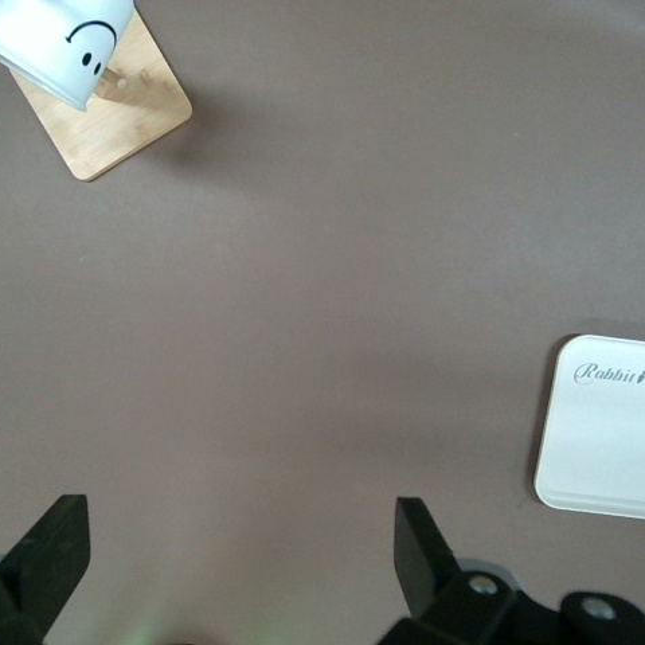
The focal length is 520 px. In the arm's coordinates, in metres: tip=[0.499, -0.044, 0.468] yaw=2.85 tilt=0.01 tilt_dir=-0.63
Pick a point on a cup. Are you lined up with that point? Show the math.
Cup: at (59, 43)
Spot straight below the gripper: (271, 347)
Offset right in the picture ≈ -0.129 m
Offset up in the picture ≈ 0.234 m
Picture right, in the arm's axes = (cos(yaw), sin(yaw)) = (cos(2.85), sin(2.85)) = (-0.958, 0.287)
Picture up, in the arm's axes = (-sin(yaw), cos(yaw)) = (-0.287, -0.958)
Move = offset right × picture right + offset up × picture up = -0.129 × (-0.958, 0.287) + 0.234 × (-0.287, -0.958) = (0.056, -0.261) m
New position = tip + move = (0.499, -0.044) + (0.056, -0.261) = (0.555, -0.305) m
Length of the move = √(0.056² + (-0.261)²) = 0.267 m
Lined up (within 0.02 m)? 0.267 ≥ 0.02, so no
